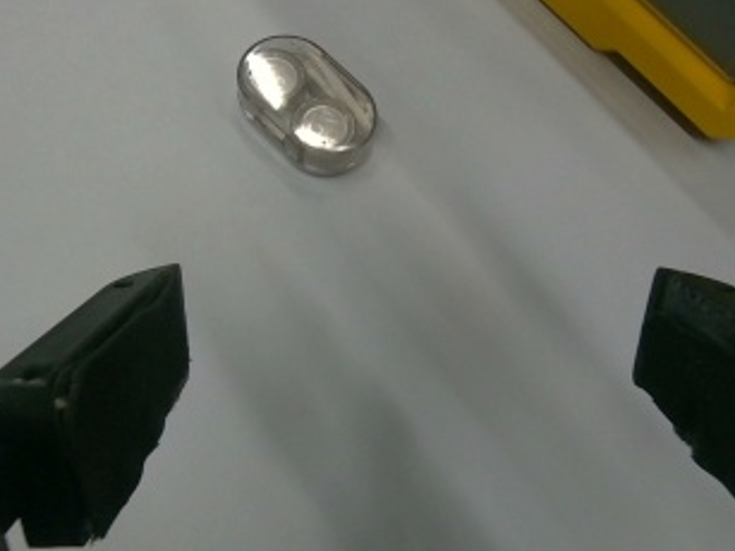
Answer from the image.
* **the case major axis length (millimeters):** 65
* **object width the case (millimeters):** 43
